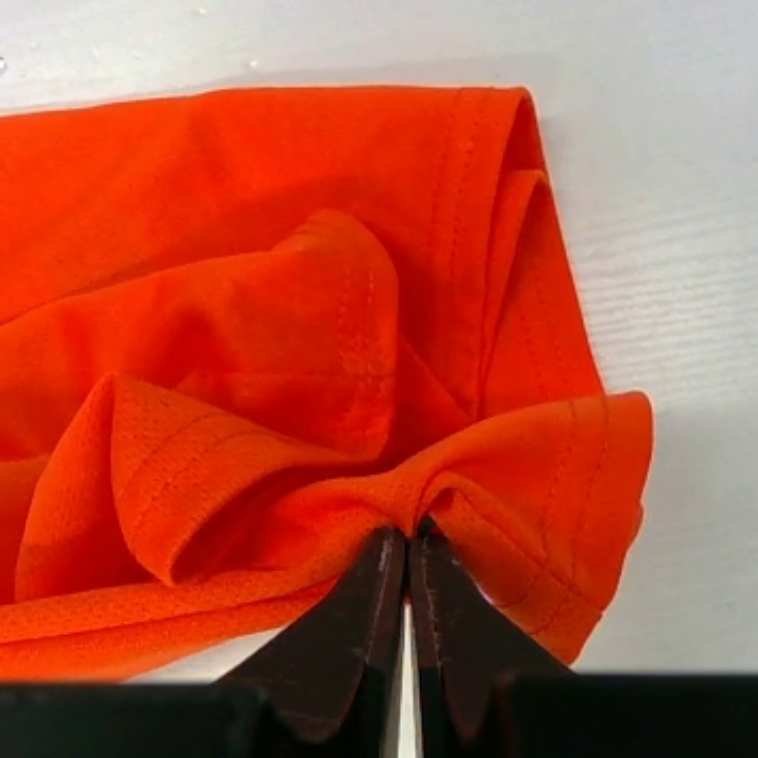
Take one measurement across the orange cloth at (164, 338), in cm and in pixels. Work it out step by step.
Real size ≈ 13.5 cm
Edges: (139, 103), (198, 645)
Apparent size = √((198 − 139)² + (645 − 103)²) = 545 px
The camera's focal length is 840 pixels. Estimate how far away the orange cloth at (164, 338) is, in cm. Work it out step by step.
Distance = focal length × real size / apparent size = 840 × 13.5 / 545 = 20.8 cm
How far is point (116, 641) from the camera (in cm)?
18.4
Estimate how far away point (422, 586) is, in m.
0.116
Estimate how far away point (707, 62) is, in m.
0.222
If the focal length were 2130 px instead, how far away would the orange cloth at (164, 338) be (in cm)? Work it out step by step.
Distance = focal length × real size / apparent size = 2130 × 13.5 / 545 = 52.8 cm
